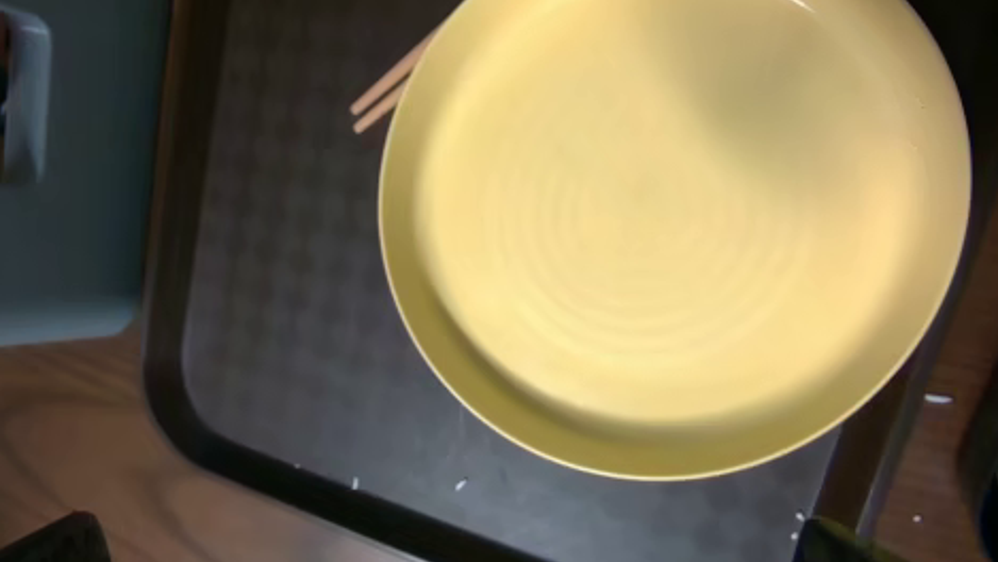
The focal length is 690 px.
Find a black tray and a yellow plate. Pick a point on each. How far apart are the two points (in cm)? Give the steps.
Black tray: pixel (303, 403), depth ≈ 30.5 cm
Yellow plate: pixel (675, 175), depth ≈ 23.9 cm
Offset across the image ≈ 16.6 cm
Depth offset = 30.5 - 23.9 = 6.6 cm
Straight-line distance = √(offset across the image² + depth offset²) = √(16.6² + 6.6²) = 17.9 cm
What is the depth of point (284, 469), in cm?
31.3
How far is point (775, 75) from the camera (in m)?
0.225
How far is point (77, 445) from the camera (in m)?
0.357
